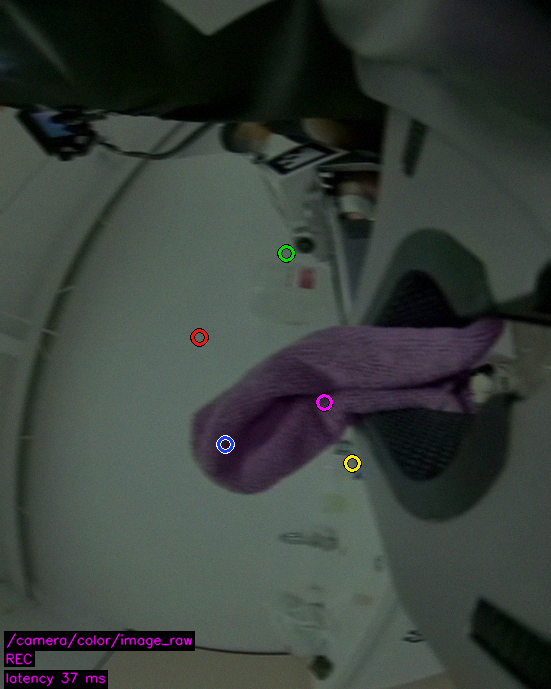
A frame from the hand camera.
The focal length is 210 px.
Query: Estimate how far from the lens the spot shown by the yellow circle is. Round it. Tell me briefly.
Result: 23 inches from the camera.
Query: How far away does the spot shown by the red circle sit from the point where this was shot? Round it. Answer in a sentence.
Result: It's 42 inches away.
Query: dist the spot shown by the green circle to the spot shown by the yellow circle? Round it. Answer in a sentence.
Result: It's about 45 inches.
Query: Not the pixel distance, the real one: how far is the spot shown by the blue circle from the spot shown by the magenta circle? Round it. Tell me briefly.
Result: 2 inches
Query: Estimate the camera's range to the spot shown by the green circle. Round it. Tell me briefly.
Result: Somewhere near 49 inches.
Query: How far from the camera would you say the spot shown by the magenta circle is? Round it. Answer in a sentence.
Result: I'd say 3 inches.
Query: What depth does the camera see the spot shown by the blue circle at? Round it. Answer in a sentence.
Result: It's roughly 3 inches from the lens.
